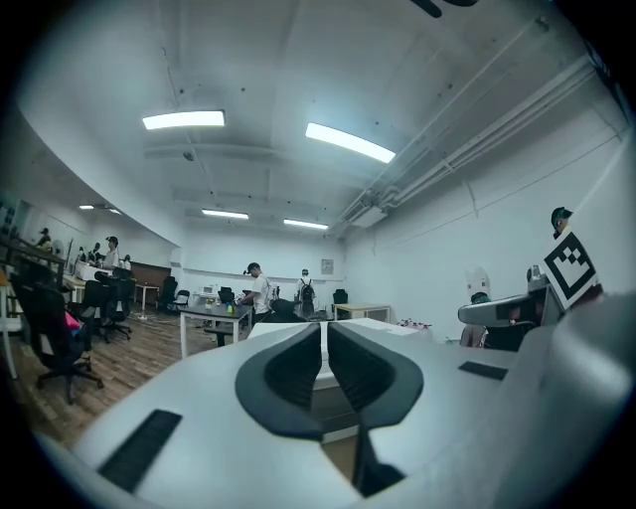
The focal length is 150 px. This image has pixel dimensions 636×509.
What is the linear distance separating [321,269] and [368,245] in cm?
177.9

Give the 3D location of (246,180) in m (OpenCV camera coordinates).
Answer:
(-1.659, -1.615, 3.011)

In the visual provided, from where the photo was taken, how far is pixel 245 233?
4442mm

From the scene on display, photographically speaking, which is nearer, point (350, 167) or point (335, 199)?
point (350, 167)

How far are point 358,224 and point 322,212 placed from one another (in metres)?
1.117

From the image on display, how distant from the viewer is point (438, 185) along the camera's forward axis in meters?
2.270

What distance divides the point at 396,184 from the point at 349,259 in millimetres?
3025

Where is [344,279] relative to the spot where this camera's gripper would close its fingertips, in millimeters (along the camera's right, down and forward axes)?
(849, 955, 5191)

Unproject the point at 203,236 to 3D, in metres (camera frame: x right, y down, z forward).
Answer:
(-3.641, -0.490, 3.969)

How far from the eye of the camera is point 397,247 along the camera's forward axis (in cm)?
319.1

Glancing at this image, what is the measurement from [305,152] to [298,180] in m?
0.751

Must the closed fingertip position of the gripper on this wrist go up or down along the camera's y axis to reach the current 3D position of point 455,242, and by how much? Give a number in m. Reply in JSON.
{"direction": "up", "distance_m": 0.211}

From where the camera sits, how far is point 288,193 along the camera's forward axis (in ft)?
11.648

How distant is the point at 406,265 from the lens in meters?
2.875

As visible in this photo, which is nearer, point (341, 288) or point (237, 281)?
point (237, 281)

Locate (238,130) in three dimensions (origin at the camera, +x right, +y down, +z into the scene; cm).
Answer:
(-137.7, -202.7, 191.7)

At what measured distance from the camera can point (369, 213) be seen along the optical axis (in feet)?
11.048

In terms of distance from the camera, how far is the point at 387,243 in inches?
139.61

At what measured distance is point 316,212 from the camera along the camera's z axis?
4.327 meters

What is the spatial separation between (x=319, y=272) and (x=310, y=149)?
368.3cm

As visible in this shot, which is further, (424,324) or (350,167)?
(350,167)

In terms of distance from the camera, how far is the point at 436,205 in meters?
2.322

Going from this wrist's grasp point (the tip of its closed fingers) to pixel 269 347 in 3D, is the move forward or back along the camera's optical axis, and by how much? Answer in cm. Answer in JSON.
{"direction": "back", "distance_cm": 4.0}

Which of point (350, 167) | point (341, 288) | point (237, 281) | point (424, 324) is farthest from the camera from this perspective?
point (341, 288)

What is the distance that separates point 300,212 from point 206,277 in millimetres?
3453

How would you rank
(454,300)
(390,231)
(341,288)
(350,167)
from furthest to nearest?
(341,288) → (390,231) → (350,167) → (454,300)

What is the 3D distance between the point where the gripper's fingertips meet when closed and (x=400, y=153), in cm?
252.5
